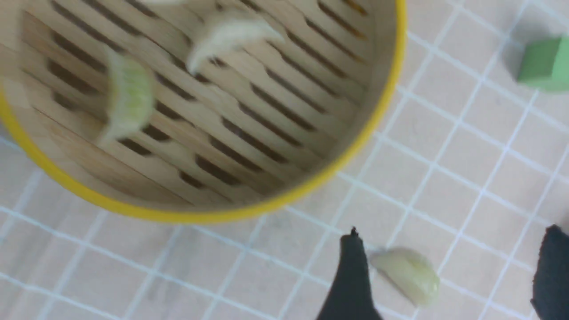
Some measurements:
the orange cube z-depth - Not in frame
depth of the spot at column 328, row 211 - 293 millimetres
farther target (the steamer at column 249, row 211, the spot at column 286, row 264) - The spot at column 286, row 264
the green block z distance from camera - 306 millimetres
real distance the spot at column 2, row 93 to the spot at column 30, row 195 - 67 millimetres
